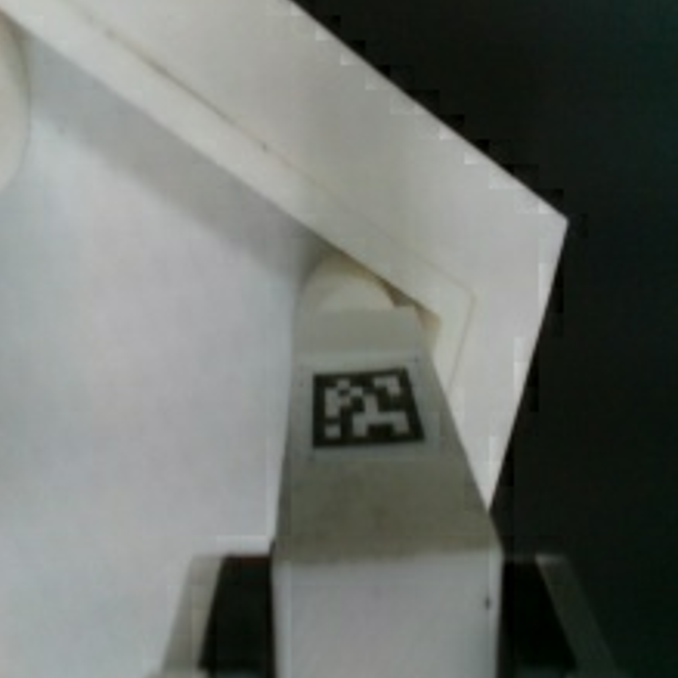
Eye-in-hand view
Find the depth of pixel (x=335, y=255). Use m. It's about 0.157 m away.
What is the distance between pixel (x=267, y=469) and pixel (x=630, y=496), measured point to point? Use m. I get 0.141 m.
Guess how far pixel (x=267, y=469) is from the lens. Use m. 0.173 m.
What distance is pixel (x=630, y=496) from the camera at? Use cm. It's about 19.2 cm away.
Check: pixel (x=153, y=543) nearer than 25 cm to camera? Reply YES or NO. YES.
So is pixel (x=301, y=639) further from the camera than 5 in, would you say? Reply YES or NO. NO.
